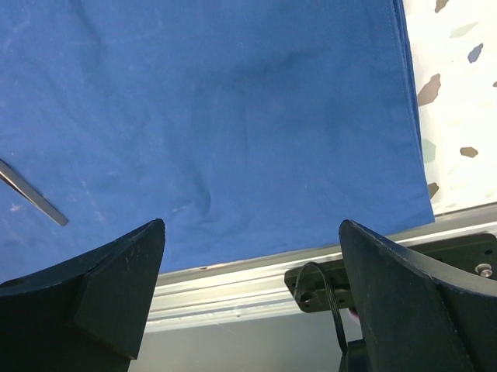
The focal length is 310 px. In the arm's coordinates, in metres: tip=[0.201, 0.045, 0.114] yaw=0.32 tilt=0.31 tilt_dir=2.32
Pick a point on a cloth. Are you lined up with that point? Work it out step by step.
Cloth: at (254, 123)
Going straight down, the gripper lands at: (271, 140)
Offset right in the picture ≈ -0.014 m
Offset up in the picture ≈ 0.013 m
Picture right, in the arm's axes = (cos(yaw), sin(yaw)) = (cos(0.32), sin(0.32)) = (0.949, 0.315)
Picture up, in the arm's axes = (-sin(yaw), cos(yaw)) = (-0.315, 0.949)
Move = offset right · picture right + offset up · picture up = -0.014 · (0.949, 0.315) + 0.013 · (-0.315, 0.949) = (-0.017, 0.008) m
New position = tip + move = (0.201, 0.045) + (-0.017, 0.008) = (0.184, 0.053) m
Distance to move = √((-0.017)² + 0.008²) = 0.019 m
Lined up (within 0.02 m)? 0.019 < 0.02, so yes
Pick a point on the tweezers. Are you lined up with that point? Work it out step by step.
Tweezers: at (9, 176)
Going straight down, the gripper lands at: (271, 140)
Offset right in the picture ≈ -0.240 m
Offset up in the picture ≈ -0.045 m
Picture right, in the arm's axes = (cos(yaw), sin(yaw)) = (cos(0.32), sin(0.32)) = (0.949, 0.315)
Picture up, in the arm's axes = (-sin(yaw), cos(yaw)) = (-0.315, 0.949)
Move = offset right · picture right + offset up · picture up = -0.240 · (0.949, 0.315) + (-0.045) · (-0.315, 0.949) = (-0.214, -0.118) m
New position = tip + move = (0.201, 0.045) + (-0.214, -0.118) = (-0.013, -0.073) m
Distance to move = √((-0.214)² + (-0.118)²) = 0.244 m
Lined up (within 0.02 m)? 0.244 ≥ 0.02, so no
